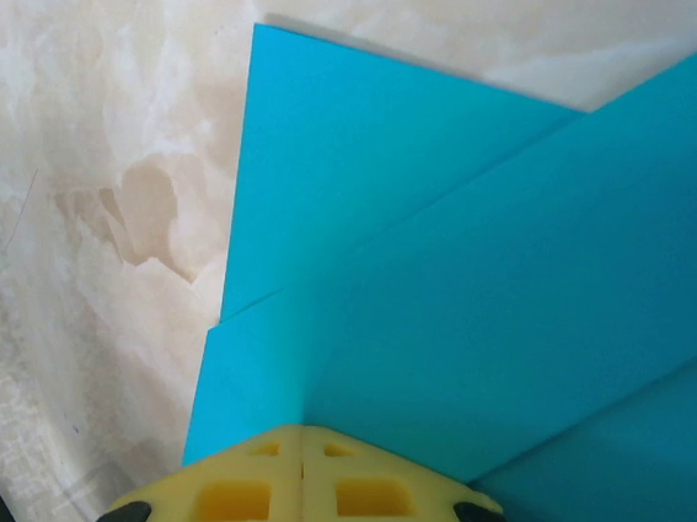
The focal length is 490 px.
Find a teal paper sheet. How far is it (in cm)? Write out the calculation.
Pixel: (531, 299)
Opposite edges: (415, 215), (542, 442)
Apparent size = √((542 - 415)² + (442 - 215)²) = 260 px
Real size ≈ 3.4 cm
Distance = focal length × real size / apparent size = 490 × 3.4 / 260 = 6.4 cm
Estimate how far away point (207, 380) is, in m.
0.112
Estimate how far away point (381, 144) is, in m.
0.067
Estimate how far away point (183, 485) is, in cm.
6.8
